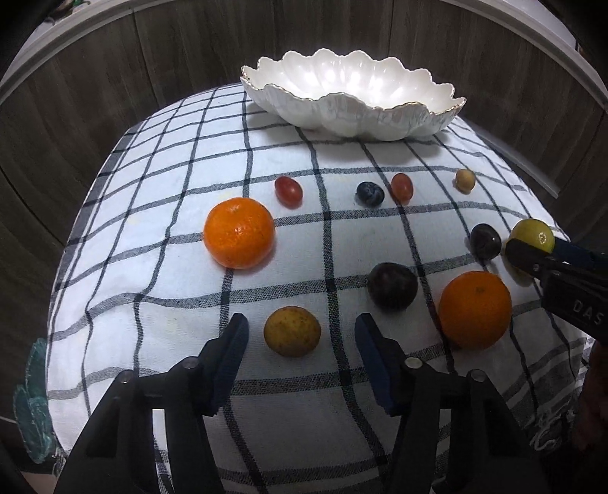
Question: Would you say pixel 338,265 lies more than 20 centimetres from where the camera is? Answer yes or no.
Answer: No

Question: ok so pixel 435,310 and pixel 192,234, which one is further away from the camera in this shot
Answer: pixel 192,234

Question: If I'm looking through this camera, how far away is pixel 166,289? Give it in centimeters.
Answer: 13.6

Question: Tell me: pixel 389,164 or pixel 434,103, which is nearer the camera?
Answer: pixel 389,164

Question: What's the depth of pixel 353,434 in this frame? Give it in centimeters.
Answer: 8.9

